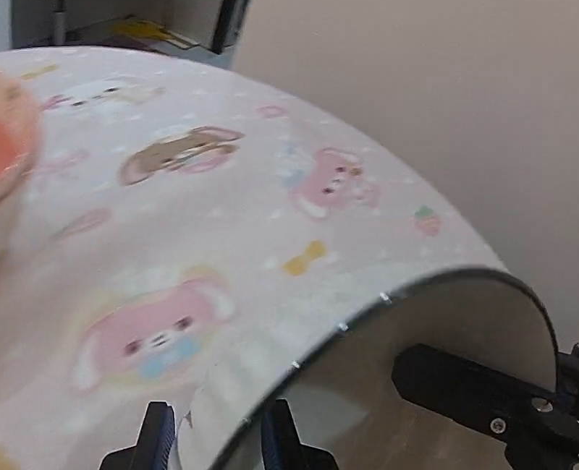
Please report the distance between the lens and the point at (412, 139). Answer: 48.1 cm
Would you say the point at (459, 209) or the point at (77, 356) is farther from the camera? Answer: the point at (459, 209)
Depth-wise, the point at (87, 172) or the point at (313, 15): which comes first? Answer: the point at (87, 172)
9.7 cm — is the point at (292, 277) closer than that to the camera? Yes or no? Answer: no
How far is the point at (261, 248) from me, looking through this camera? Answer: 24.3 cm
